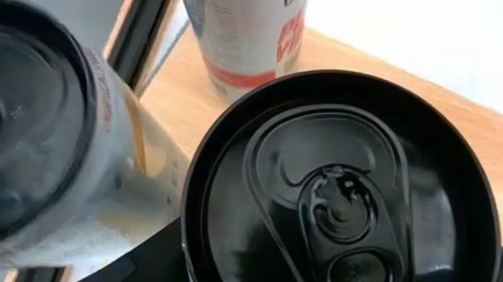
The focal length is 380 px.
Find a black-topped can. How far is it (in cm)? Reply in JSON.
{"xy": [340, 224], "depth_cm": 7.6}
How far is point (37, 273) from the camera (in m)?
0.246
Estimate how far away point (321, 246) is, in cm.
7.6
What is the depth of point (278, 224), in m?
0.079
